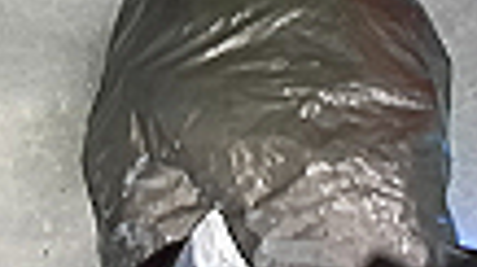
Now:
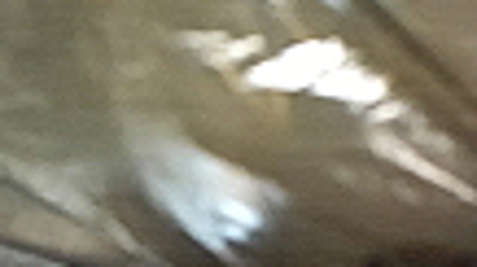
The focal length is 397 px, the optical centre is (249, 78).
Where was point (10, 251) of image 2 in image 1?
out of view
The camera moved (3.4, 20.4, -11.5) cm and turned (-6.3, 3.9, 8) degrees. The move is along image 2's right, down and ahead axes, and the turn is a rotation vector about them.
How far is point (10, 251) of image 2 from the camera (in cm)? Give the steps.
Same point in image 1: out of view, so can't triangulate
Depth ≈ 13.7 cm
